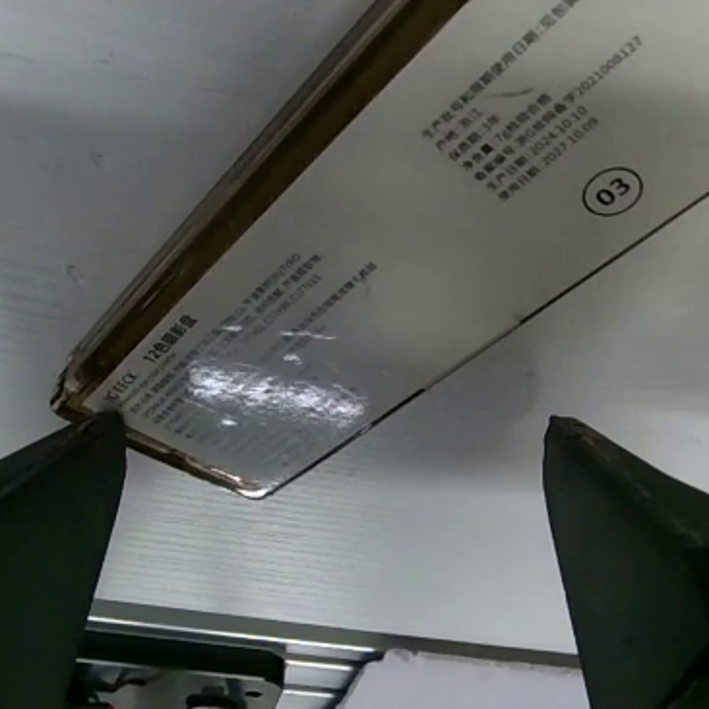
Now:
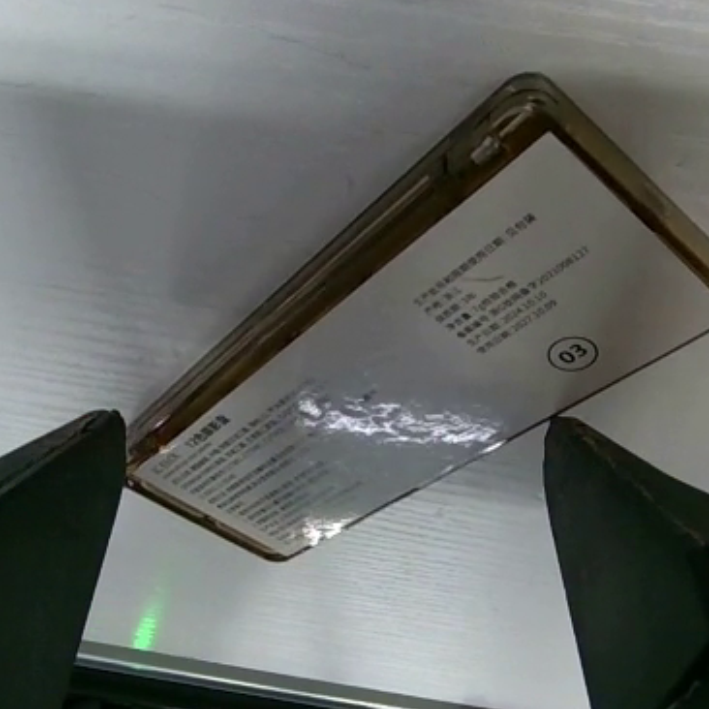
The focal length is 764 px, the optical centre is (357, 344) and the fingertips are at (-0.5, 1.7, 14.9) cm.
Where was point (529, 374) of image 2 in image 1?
[560, 225]
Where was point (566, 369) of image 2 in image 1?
[604, 213]
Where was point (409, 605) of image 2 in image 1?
[347, 515]
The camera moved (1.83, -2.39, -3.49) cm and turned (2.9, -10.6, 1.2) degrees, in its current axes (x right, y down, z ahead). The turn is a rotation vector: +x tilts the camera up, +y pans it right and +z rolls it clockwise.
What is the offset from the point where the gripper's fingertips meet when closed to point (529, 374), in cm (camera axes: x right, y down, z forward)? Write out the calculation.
Match in image 1: (560, 225)
Lens distortion: small
With the camera's turn undone = (560, 225) rotated by (-2.9, 10.6, -1.2) degrees = (717, 252)
Disparity in x = 717 - 529 = 188 px
Pixels from centre = 717 - 357 = 360 px
Depth = (focal length · move right - pixels from centre · move ahead) / disparity = (764 · 1.83 - 360 · (-3.49)) / 188 = (1398.12 - (-1256.4)) / 188 = 2654.52 / 188 = 14.1 cm
Right of the camera = (x - centre x) · depth / focal length = (529 - 357) · 14.1 / 764 = 3.2 cm
Down from the camera = (y - centre y) · depth / focal length = (374 - 344) · 14.1 / 764 = 0.6 cm
From the fingertips = (right, down, depth) - fingertips = (3.2, 0.6, 14.1) - (-0.5, 1.7, 14.9) = (3.7, -1.1, -0.8) cm
Between the fingers? maybe
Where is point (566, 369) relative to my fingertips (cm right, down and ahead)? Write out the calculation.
Match in image 1: (604, 213)
Lens distortion: small
With the camera's turn undone = (604, 213) rotated by (-2.9, 10.6, -1.2) degrees = (767, 236)
Disparity in x = 767 - 566 = 201 px
Pixels from centre = 767 - 357 = 410 px
Depth = (focal length · move right - pixels from centre · move ahead) / disparity = (764 · 1.83 - 410 · (-3.49)) / 201 = (1398.12 - (-1430.9)) / 201 = 2829.02 / 201 = 14.1 cm
Right of the camera = (x - centre x) · depth / focal length = (566 - 357) · 14.1 / 764 = 3.9 cm
Down from the camera = (y - centre y) · depth / focal length = (369 - 344) · 14.1 / 764 = 0.5 cm
From the fingertips = (right, down, depth) - fingertips = (3.9, 0.5, 14.1) - (-0.5, 1.7, 14.9) = (4.4, -1.2, -0.8) cm
Between the fingers? maybe
